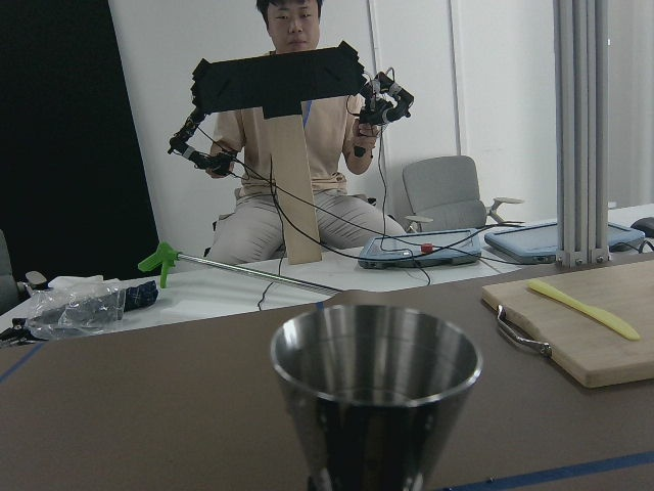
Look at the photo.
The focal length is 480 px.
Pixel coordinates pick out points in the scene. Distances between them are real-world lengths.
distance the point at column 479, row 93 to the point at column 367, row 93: 1544mm
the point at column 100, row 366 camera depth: 579mm
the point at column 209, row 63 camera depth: 1175mm
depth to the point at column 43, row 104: 2208mm
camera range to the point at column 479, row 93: 2574mm
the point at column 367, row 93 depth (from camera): 1275mm
